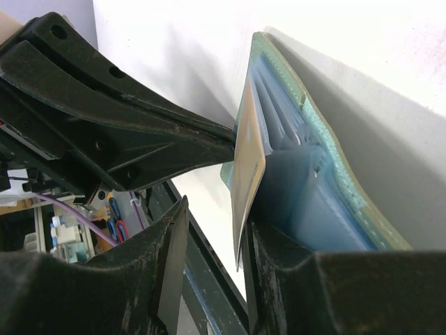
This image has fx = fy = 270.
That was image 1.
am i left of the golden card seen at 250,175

yes

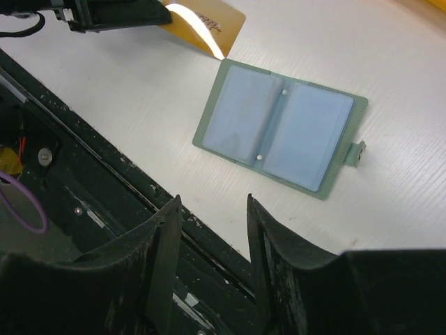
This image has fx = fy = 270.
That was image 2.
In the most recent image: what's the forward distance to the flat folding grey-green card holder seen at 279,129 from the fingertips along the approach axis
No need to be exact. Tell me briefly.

The flat folding grey-green card holder seen at 279,129: 13 centimetres.

